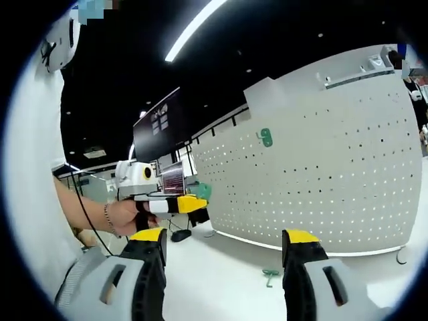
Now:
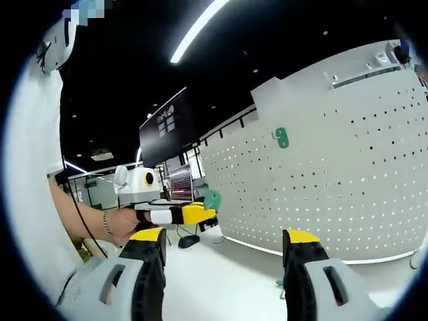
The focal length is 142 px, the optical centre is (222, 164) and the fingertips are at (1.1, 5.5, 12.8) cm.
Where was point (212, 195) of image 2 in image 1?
[204, 187]
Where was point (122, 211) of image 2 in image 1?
[122, 203]
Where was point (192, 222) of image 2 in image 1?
[186, 211]
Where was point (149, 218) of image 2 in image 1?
[148, 208]
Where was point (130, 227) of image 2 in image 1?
[129, 217]
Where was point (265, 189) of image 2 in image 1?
[252, 184]
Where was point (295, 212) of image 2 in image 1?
[279, 205]
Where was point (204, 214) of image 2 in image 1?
[196, 204]
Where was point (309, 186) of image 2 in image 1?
[294, 181]
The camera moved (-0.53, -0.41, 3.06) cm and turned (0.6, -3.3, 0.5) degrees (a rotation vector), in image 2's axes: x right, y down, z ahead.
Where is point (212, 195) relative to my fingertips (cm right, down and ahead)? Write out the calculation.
In image 1: (204, 187)
Lens distortion: small
Corrected for the turn = (204, 187) rotated by (-0.6, 3.3, -0.5) degrees = (212, 189)
Parallax in y = 189 - 195 = -6 px, too small to triangulate
Estimated depth ≈ 20.9 cm
Right of the camera ≈ -1.4 cm
Down from the camera ≈ 4.7 cm
From the fingertips = (right, down, depth) - fingertips = (-1.4, 4.7, 20.9) - (1.1, 5.5, 12.8) = (-2.5, -0.8, 8.1) cm
If I closed now, would that point be between the fingertips? no
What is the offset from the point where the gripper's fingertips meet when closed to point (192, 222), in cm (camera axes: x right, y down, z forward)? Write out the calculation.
In image 1: (186, 211)
Lens distortion: too large to triangulate
Estimated depth ≈ 18.8 cm
Right of the camera ≈ -4.2 cm
Down from the camera ≈ 8.3 cm
From the fingertips = (right, down, depth) - fingertips = (-4.2, 8.3, 18.8) - (1.1, 5.5, 12.8) = (-5.3, 2.8, 6.0) cm
If I closed now, would that point be between the fingertips? no
